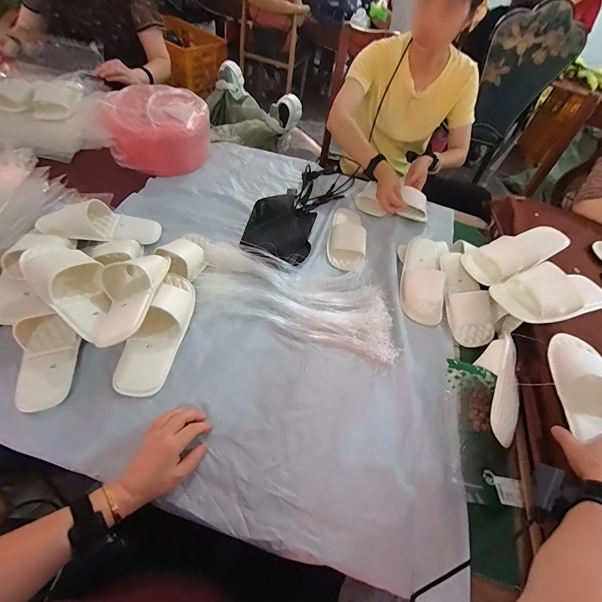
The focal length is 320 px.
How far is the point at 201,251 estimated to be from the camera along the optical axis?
723 mm

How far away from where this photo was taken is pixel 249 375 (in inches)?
22.99

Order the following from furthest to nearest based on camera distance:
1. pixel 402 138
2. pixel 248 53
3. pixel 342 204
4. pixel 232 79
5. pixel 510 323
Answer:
pixel 248 53, pixel 232 79, pixel 402 138, pixel 342 204, pixel 510 323

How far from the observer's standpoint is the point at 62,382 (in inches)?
20.74

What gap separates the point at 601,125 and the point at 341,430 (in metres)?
1.389

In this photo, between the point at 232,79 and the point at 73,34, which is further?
the point at 232,79

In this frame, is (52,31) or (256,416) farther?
(52,31)

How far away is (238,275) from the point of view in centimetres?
69.3

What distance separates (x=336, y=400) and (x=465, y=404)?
246 mm

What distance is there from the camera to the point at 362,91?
93.4cm

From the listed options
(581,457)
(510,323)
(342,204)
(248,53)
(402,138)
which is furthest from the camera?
(248,53)

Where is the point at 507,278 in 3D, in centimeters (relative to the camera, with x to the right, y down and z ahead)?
(45.6, -4.9, 69.7)

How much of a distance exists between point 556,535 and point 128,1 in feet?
5.854

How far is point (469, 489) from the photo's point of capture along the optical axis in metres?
0.498

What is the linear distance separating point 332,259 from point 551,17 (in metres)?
1.796

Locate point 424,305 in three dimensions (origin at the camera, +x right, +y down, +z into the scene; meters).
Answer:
(0.285, 0.011, 0.728)

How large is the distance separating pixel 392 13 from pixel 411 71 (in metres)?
1.509

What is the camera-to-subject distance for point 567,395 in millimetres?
513

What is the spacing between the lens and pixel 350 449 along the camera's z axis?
1.739ft

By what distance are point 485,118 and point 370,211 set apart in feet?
5.052

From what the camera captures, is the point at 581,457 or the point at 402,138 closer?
the point at 581,457

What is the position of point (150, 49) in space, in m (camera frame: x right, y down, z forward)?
(-0.581, -0.973, 1.222)

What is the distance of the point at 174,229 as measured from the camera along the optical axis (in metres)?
0.784
